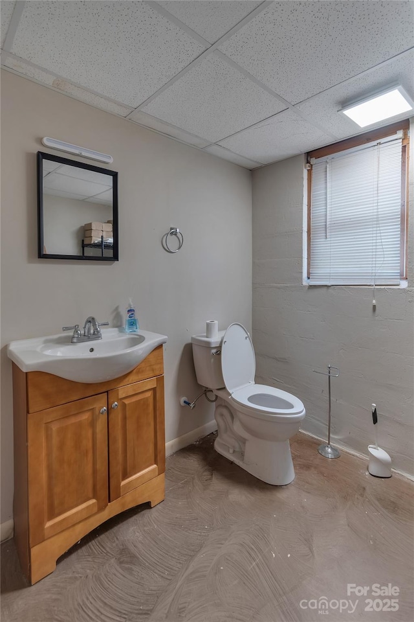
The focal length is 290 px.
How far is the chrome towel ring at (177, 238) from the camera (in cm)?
208.2
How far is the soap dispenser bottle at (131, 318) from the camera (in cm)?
182.9
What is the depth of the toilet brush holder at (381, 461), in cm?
190.3
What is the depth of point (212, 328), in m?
2.156
